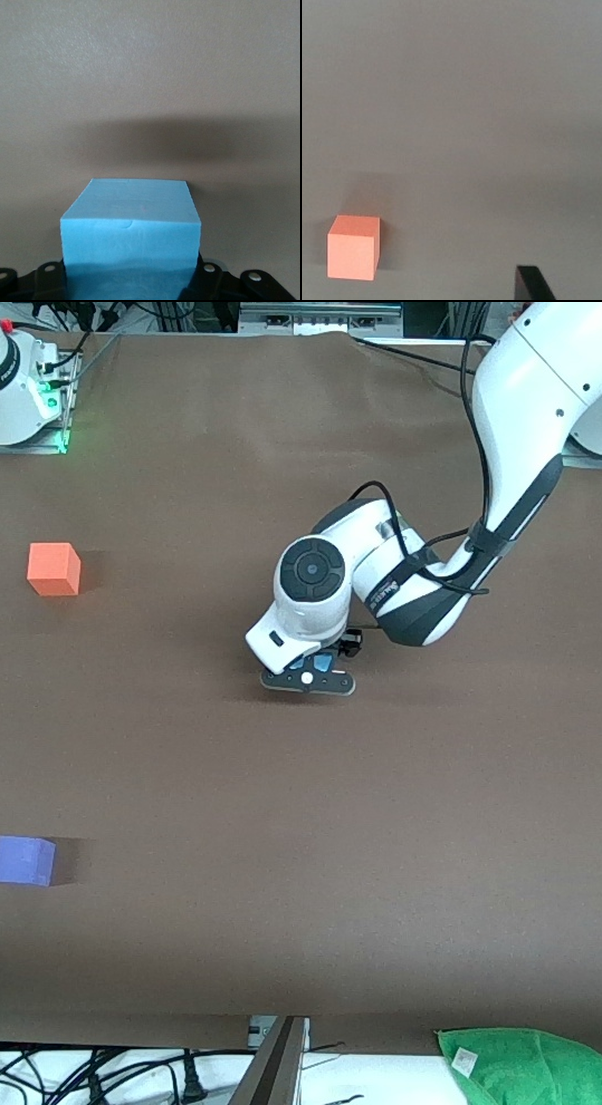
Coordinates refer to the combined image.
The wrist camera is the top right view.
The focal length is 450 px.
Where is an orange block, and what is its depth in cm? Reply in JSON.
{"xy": [354, 246], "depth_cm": 57.7}
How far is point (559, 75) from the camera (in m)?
0.575
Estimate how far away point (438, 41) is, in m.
0.571
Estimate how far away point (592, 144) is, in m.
0.592
